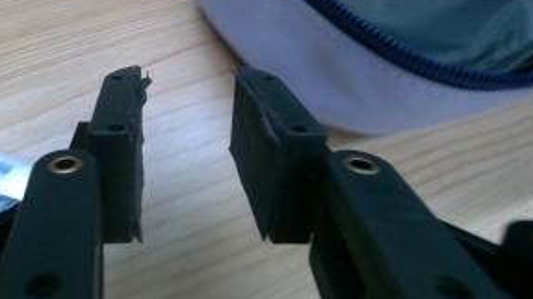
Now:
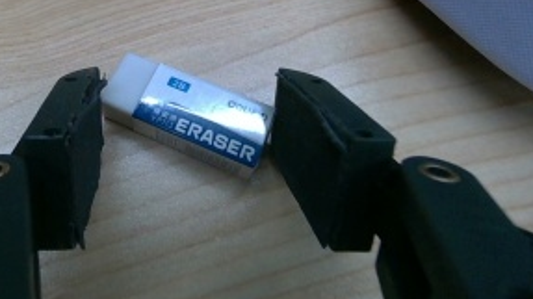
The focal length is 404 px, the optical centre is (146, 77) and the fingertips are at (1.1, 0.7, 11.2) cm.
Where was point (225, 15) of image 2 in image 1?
[74, 58]
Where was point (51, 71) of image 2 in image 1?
out of view
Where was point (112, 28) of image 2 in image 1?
out of view
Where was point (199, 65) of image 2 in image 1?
[44, 104]
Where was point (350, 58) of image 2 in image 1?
[176, 87]
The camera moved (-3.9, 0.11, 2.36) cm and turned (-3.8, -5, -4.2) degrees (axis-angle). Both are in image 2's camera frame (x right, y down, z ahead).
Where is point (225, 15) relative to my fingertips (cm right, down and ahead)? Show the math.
In image 1: (74, 58)
Lens distortion: small
Without the rotation = (74, 58) rotated by (3.8, 5, 4.2) degrees = (112, 27)
Parallax in x = 112 − 225 = -113 px
Pixels from centre = 112 − 146 = -34 px
Depth = (focal length × move right − pixels from centre × move ahead) ÷ parallax = (404 × (-3.9) − (-34) × 2.36) ÷ (-113) = (-1575.6 − (-80.24)) ÷ (-113) = -1495.36 ÷ (-113) = 13.2 cm
Right of the camera = (x − centre x) × depth ÷ focal length = (225 − 146) × 13.2 ÷ 404 = 2.6 cm
Down from the camera = (y − centre y) × depth ÷ focal length = (15 − 77) × 13.2 ÷ 404 = -2.0 cm
Offset = (right, down, depth) − fingertips = (2.6, -2.0, 13.2) − (1.1, 0.7, 11.2) = (1.5, -2.7, 2.0) cm
Would closing now pinch that exact spot? no
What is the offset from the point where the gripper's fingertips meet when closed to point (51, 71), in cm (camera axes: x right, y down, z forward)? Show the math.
In image 1: out of view, so can't triangulate
Estimated depth ≈ 12.1 cm
Right of the camera = (x − centre x) × depth ÷ focal length = (51 − 146) × 12.1 ÷ 404 = -2.8 cm
Down from the camera = (y − centre y) × depth ÷ focal length = (71 − 77) × 12.1 ÷ 404 = -0.2 cm
Offset = (right, down, depth) − fingertips = (-2.8, -0.2, 12.1) − (1.1, 0.7, 11.2) = (-3.9, -0.9, 0.9) cm
Would closing now pinch that exact spot? maybe
